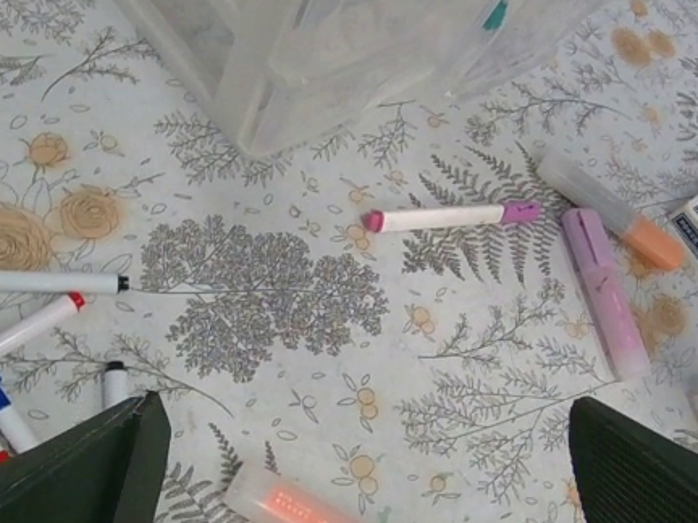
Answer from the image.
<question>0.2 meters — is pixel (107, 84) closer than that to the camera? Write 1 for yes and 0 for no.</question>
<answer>0</answer>
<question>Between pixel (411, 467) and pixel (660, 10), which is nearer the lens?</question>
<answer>pixel (411, 467)</answer>
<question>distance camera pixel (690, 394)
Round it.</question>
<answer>roughly 0.44 meters</answer>
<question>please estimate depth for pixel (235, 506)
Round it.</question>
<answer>roughly 0.30 meters</answer>
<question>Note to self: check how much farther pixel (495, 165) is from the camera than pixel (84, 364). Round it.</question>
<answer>roughly 0.15 meters</answer>
